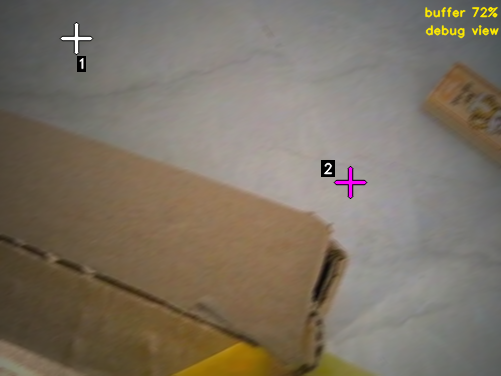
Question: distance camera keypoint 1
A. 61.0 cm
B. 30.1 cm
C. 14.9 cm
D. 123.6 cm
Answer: B

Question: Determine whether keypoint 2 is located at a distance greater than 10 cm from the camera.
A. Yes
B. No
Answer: A

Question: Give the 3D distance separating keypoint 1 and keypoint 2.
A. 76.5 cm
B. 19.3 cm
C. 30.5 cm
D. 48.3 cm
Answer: B

